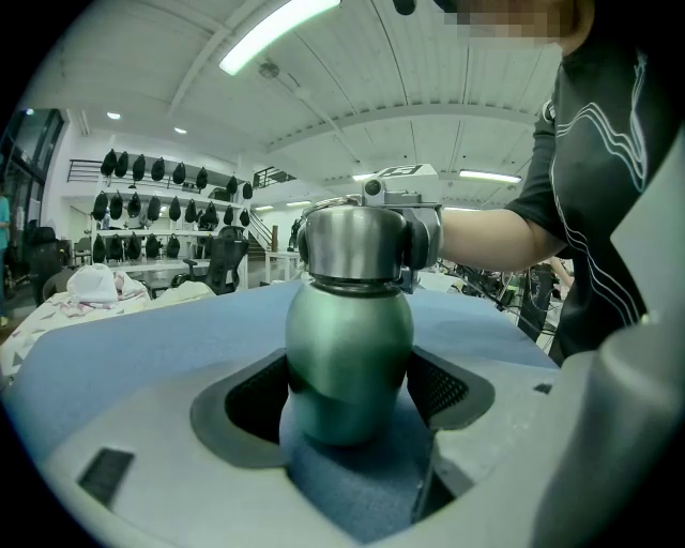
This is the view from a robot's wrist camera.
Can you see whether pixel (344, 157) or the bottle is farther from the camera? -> pixel (344, 157)
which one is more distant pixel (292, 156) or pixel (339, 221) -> pixel (292, 156)
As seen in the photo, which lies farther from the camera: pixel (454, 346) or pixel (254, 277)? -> pixel (254, 277)
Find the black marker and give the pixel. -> Not visible
